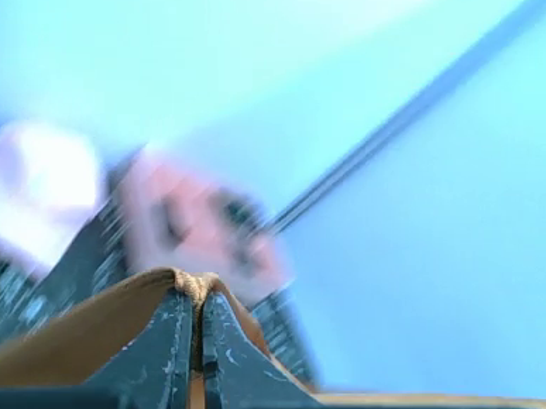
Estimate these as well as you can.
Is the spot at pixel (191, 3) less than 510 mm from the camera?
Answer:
no
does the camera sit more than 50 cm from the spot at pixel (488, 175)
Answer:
yes
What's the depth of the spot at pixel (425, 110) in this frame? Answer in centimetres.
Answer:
111.6 cm or so.
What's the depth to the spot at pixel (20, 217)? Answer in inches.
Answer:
It's about 28.2 in away.
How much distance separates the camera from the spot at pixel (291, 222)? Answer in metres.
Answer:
I'd estimate 1.261 m.
